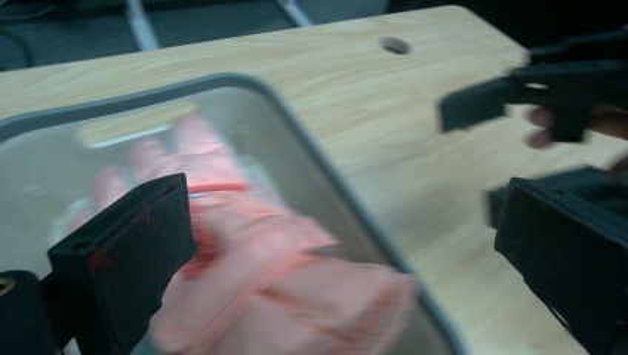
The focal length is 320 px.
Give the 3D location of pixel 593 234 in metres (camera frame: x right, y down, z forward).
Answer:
(0.056, 0.011, 0.064)

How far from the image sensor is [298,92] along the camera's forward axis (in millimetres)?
395

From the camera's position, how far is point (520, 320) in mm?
267

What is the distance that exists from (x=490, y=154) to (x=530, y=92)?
231 mm

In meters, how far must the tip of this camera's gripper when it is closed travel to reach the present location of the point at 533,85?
0.144

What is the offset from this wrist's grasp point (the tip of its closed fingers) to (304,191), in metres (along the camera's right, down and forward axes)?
(-0.017, 0.003, 0.138)

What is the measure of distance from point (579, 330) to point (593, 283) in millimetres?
12

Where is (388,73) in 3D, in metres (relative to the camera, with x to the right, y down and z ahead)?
(0.106, -0.149, 0.455)

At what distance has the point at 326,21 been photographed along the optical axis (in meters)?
1.704

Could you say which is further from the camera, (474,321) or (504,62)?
(504,62)

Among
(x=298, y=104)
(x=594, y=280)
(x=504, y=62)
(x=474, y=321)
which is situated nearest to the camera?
(x=594, y=280)

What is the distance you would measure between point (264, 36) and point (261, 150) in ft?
0.791

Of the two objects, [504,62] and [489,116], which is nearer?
[489,116]

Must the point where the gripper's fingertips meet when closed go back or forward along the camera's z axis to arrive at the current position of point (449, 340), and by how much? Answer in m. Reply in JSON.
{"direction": "forward", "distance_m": 0.050}

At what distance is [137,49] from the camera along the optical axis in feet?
4.336

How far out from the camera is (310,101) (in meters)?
0.390

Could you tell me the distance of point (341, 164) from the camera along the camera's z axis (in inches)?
13.24

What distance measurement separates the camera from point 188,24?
1.472 m

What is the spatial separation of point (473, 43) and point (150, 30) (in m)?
1.350

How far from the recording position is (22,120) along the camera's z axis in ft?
0.650

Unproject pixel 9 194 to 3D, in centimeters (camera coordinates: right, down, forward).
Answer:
(-19.3, 1.1, 20.3)

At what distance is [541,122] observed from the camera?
0.623 feet

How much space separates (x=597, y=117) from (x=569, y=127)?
1.3cm

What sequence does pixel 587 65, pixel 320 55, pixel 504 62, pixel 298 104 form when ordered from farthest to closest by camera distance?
pixel 504 62 → pixel 320 55 → pixel 298 104 → pixel 587 65

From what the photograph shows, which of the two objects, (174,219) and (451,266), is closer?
(174,219)

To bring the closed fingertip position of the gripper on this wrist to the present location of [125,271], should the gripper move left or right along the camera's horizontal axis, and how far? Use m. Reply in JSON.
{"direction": "left", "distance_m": 0.048}

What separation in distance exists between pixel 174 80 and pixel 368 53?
0.899 feet
